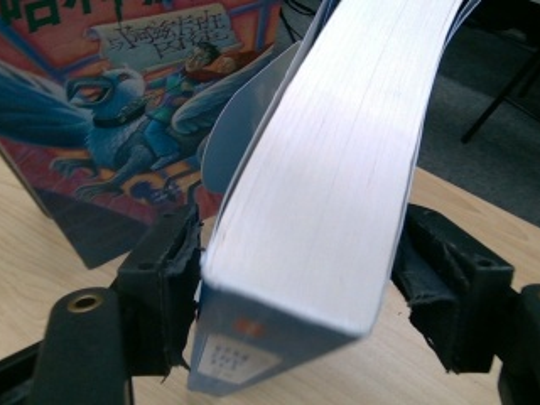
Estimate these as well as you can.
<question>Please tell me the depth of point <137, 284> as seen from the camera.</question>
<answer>The camera is 6.9 centimeters from point <137, 284>.</answer>
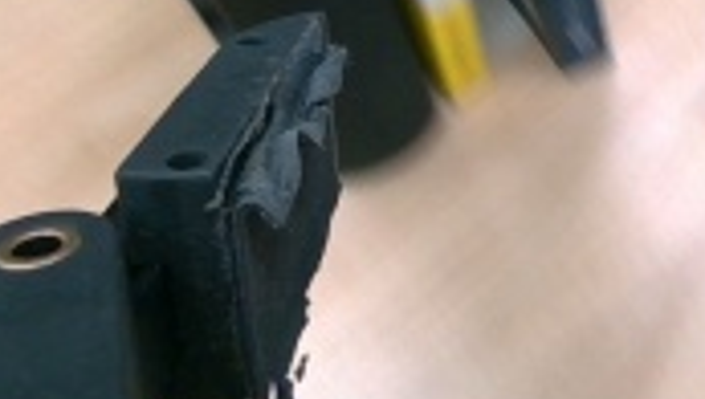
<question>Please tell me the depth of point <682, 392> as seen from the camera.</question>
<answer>The camera is 19.9 centimeters from point <682, 392>.</answer>
